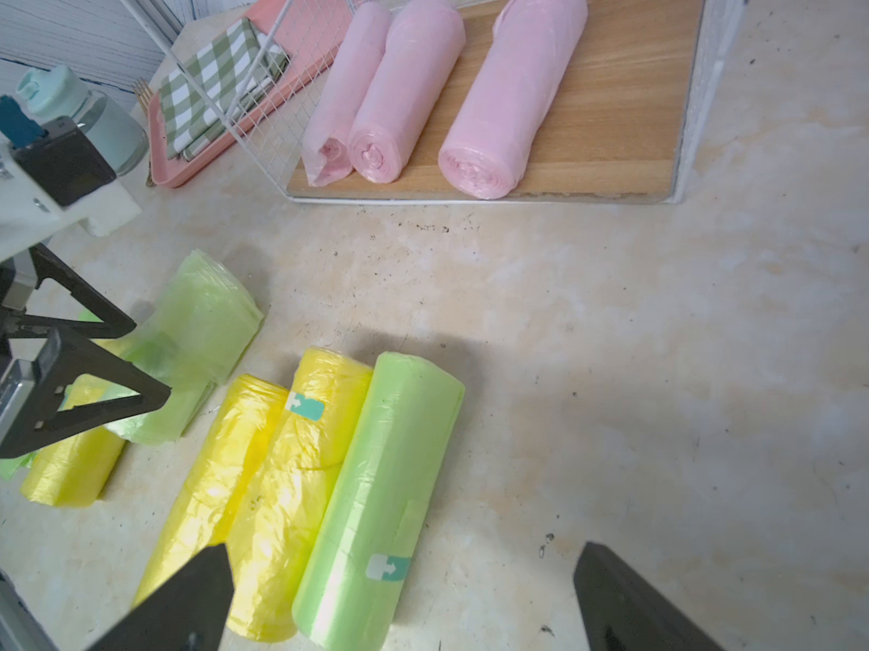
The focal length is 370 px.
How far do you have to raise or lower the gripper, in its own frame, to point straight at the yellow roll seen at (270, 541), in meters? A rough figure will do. down 0.07
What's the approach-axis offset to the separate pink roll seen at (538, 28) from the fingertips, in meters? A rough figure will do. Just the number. 0.21
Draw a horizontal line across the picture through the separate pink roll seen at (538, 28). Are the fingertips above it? no
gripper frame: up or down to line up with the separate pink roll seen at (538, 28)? up
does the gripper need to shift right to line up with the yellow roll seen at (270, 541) no
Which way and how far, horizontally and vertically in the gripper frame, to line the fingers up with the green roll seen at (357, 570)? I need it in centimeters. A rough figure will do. left 2 and down 7
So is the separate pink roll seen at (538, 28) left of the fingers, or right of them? right
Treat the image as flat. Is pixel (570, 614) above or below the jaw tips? below
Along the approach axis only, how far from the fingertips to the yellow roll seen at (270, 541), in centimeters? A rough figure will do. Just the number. 6
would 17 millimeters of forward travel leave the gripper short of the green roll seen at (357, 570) yes
